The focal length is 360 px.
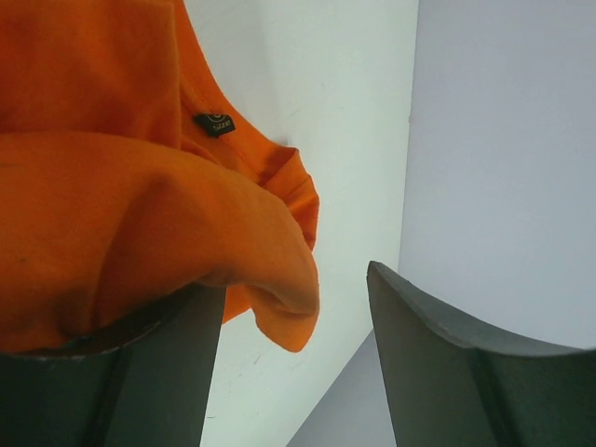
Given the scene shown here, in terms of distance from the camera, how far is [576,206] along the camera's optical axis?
0.35 meters

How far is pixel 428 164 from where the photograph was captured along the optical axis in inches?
17.33

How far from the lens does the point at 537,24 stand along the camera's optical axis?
27.8 cm

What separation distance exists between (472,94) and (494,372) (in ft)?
1.17

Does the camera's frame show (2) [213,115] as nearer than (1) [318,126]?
Yes

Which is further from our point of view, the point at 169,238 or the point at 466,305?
the point at 466,305

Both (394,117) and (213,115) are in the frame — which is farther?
(394,117)

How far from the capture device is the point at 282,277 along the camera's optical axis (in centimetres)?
13.6

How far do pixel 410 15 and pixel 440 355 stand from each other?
0.33m

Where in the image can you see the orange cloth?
(112, 141)

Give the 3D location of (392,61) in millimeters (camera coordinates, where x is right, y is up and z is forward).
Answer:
(85, 151, 328)

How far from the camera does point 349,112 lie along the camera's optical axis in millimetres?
307

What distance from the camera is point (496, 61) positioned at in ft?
1.03

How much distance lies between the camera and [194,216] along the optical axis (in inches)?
4.42

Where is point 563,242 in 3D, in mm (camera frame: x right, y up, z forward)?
(287, -15, 389)

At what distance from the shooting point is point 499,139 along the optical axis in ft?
1.18

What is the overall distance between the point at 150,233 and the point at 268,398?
38.4 centimetres
